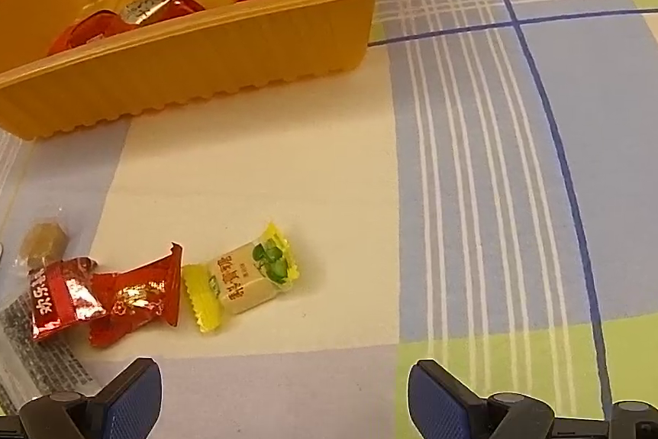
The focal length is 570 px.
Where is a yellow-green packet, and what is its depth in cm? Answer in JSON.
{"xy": [249, 275], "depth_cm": 22.1}
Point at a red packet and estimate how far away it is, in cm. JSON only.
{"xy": [63, 296], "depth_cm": 22.9}
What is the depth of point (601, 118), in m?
0.229
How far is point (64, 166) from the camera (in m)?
0.314
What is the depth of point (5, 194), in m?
0.318
